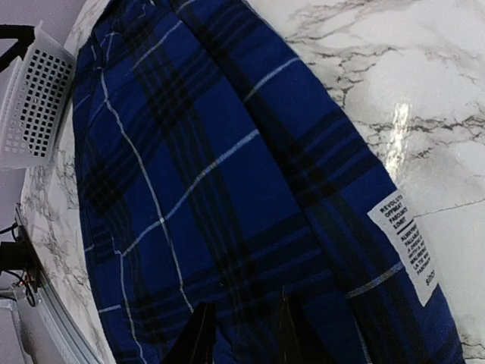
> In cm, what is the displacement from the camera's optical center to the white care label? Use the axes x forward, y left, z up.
(9.7, -6.6, -1.5)
